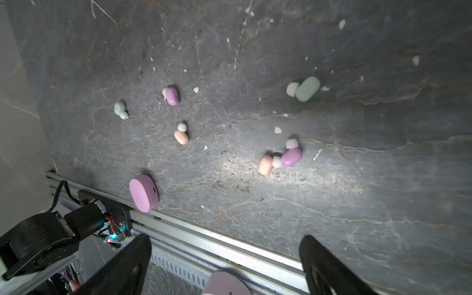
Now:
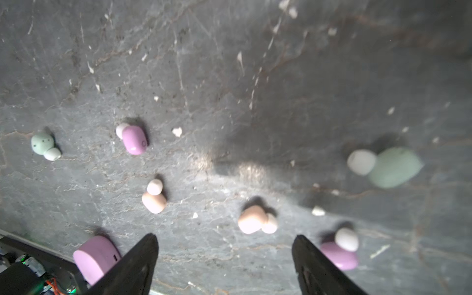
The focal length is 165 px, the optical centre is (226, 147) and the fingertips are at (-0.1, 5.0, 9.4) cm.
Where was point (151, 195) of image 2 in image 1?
[180, 131]
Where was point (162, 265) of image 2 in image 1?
[184, 194]
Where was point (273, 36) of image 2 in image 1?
[244, 27]
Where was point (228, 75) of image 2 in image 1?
[222, 51]
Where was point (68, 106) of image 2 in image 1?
[136, 83]
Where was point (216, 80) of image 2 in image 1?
[216, 55]
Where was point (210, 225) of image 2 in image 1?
[215, 153]
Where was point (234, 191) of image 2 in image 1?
[228, 125]
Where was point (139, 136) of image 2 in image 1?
[174, 93]
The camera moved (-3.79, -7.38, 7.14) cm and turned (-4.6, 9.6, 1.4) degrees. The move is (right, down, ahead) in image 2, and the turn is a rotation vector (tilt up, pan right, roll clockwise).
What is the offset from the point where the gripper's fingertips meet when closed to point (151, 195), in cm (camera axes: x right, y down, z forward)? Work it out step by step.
Match in image 1: (180, 131)
Lens distortion: small
Corrected for the turn = (180, 131) rotated by (4.6, -9.6, -1.4) degrees = (147, 118)
Shift in y = 118 - 195 = -77 px
Pixels from centre = 118 - 147 = -29 px
Depth = (focal length · move down - pixels from centre · move ahead) / shift = (165 · (-7.38) - (-29) · 7.14) / (-77) = (-1217.7 - (-207.06)) / (-77) = -1010.64 / (-77) = 13.1 cm
Right of the camera ≈ -5.9 cm
Down from the camera ≈ 3.5 cm
From the fingertips = (right, down, depth) - fingertips = (-5.9, 3.5, 13.1) - (-0.1, 5.0, 9.4) = (-5.8, -1.5, 3.7) cm
If I closed now, would that point be between the fingertips? no
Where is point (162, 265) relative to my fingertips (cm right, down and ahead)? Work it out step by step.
Match in image 1: (184, 194)
Lens distortion: small
Corrected for the turn = (184, 194) rotated by (4.6, -9.6, -1.4) degrees = (155, 184)
Shift in y = 184 - 265 = -81 px
Pixels from centre = 184 - 147 = 37 px
Depth = (focal length · move down - pixels from centre · move ahead) / shift = (165 · (-7.38) - 37 · 7.14) / (-81) = (-1217.7 - 264.18) / (-81) = -1481.88 / (-81) = 18.3 cm
Right of the camera ≈ -7.1 cm
Down from the camera ≈ 12.2 cm
From the fingertips = (right, down, depth) - fingertips = (-7.1, 12.2, 18.3) - (-0.1, 5.0, 9.4) = (-7.0, 7.2, 8.9) cm
If I closed now, would that point be between the fingertips? no
